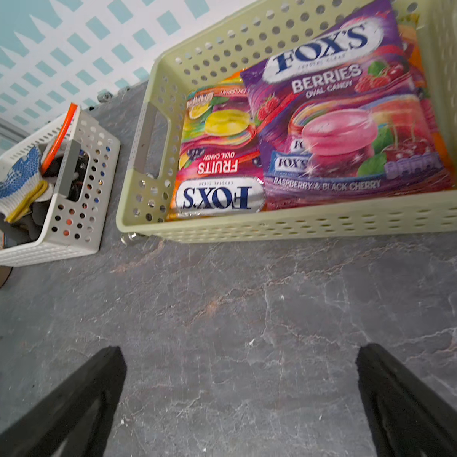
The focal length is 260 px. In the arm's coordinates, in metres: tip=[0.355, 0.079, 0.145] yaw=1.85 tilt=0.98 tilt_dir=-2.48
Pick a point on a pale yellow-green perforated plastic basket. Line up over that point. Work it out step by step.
Pale yellow-green perforated plastic basket: pixel (315, 230)
Spot straight below the gripper: (324, 355)
Offset right in the image: about 0.010 m (as if seen from straight overhead; perspective puts the point's pixel left of the landing spot)
Offset up in the image: about 0.088 m
Image right, in the arm's axes = (cos(yaw), sin(yaw)) = (cos(1.85), sin(1.85)) = (-0.276, 0.961)
Image up, in the arm's axes = (-sin(yaw), cos(yaw)) = (-0.961, -0.276)
Move = offset right * image right + offset up * image up = 0.010 * (-0.276, 0.961) + 0.088 * (-0.961, -0.276) = (-0.087, -0.015) m
New position = tip + move = (0.355, 0.079) + (-0.087, -0.015) = (0.268, 0.064) m
Distance to move = sqrt((-0.087)^2 + (-0.015)^2) = 0.088 m
Lined up before the move (within 0.02 m)? 0.088 >= 0.02, so no
